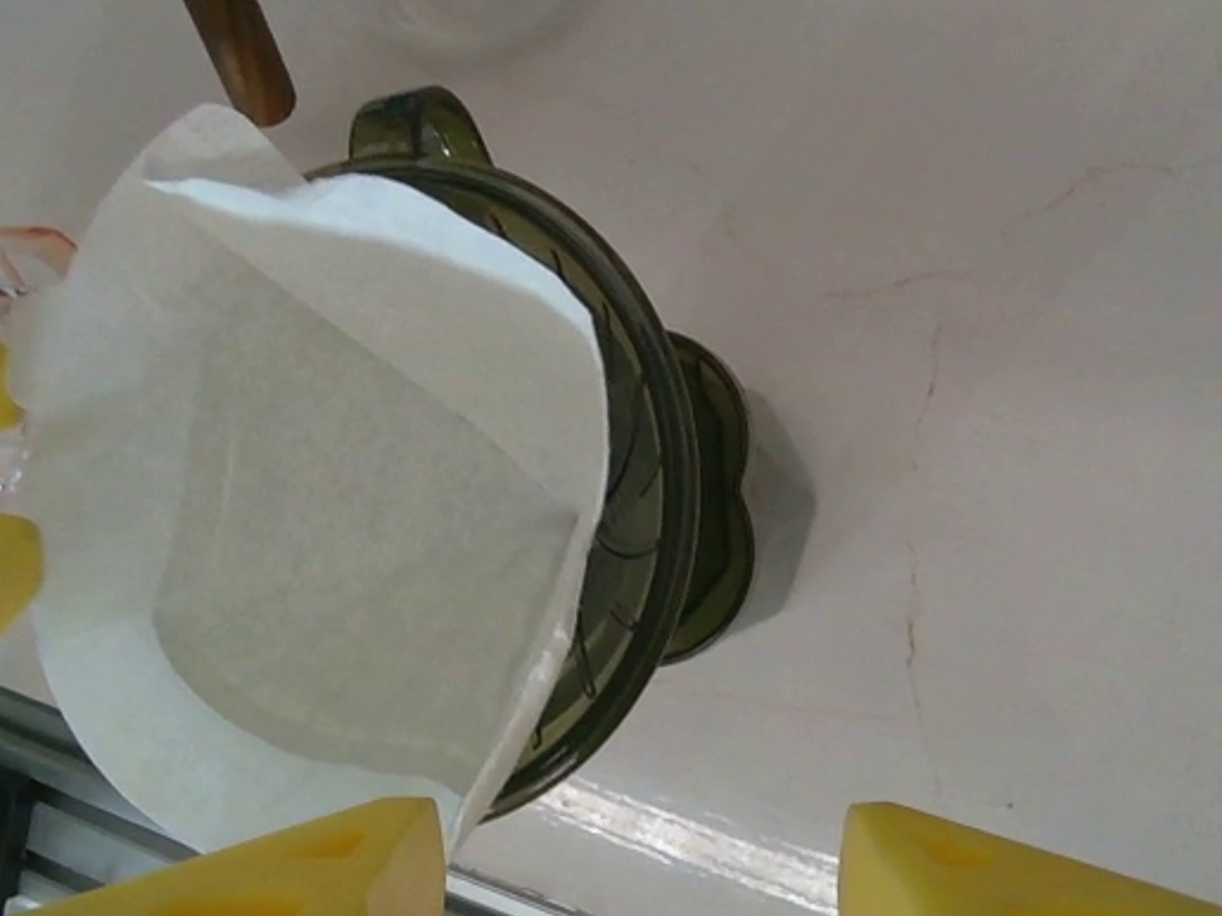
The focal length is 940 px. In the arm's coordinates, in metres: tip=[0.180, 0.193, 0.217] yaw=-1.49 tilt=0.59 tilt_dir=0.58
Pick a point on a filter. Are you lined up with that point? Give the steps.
Filter: pixel (326, 513)
Going straight down, the gripper lands at: (843, 652)
Offset right in the image ≈ -0.074 m
Offset up in the image ≈ 0.036 m
Image right, in the arm's axes = (cos(yaw), sin(yaw)) = (cos(-1.49), sin(-1.49)) = (0.081, -0.997)
Image up, in the arm's axes = (-sin(yaw), cos(yaw)) = (0.997, 0.081)
Move = offset right * image right + offset up * image up = -0.074 * (0.081, -0.997) + 0.036 * (0.997, 0.081) = (0.030, 0.077) m
Goal = tip + move = (0.180, 0.193) + (0.030, 0.077) = (0.210, 0.270) m
Distance to move = sqrt(0.030^2 + 0.077^2) = 0.083 m
Lined up (within 0.02 m)? 0.083 >= 0.02, so no
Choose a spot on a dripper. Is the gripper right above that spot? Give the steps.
Dripper: pixel (670, 513)
Going straight down, the gripper lands at: (843, 652)
Offset right in the image ≈ -0.007 m
Offset up in the image ≈ 0.035 m
Image right, in the arm's axes = (cos(yaw), sin(yaw)) = (cos(-1.49), sin(-1.49)) = (0.081, -0.997)
Image up, in the arm's axes = (-sin(yaw), cos(yaw)) = (0.997, 0.081)
Move = offset right * image right + offset up * image up = -0.007 * (0.081, -0.997) + 0.035 * (0.997, 0.081) = (0.034, 0.010) m
Goal = tip + move = (0.180, 0.193) + (0.034, 0.010) = (0.214, 0.203) m
Distance to move = sqrt(0.034^2 + 0.010^2) = 0.035 m
Lined up (within 0.02 m)? 0.035 >= 0.02, so no
